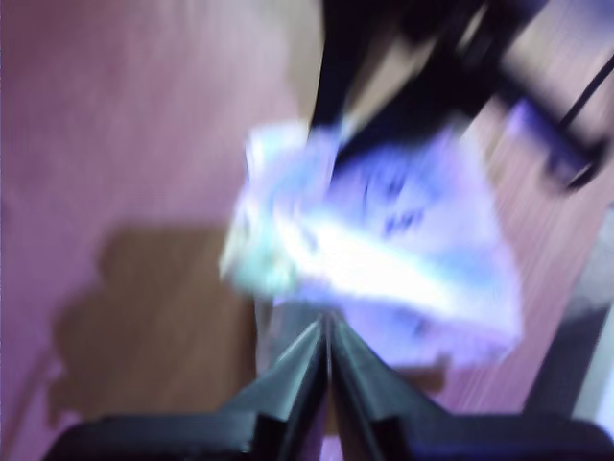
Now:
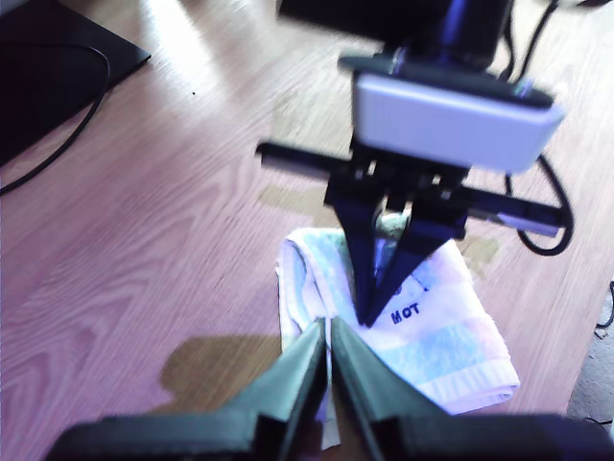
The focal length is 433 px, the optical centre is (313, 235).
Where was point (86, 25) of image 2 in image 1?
out of view
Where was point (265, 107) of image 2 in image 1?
out of view
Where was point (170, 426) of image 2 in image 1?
on the gripper
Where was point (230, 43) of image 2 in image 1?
out of view
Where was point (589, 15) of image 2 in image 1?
out of view
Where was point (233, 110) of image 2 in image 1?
out of view
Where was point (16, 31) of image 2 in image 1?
out of view
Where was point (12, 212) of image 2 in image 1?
out of view
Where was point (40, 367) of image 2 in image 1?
out of view
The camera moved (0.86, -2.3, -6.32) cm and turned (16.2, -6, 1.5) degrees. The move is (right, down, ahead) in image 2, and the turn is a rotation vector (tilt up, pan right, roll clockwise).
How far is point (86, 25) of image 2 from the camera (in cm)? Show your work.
In image 1: out of view, so can't triangulate
Estimated depth ≈ 44.1 cm
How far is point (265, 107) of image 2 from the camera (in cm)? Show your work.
In image 1: out of view, so can't triangulate
Estimated depth ≈ 39.0 cm
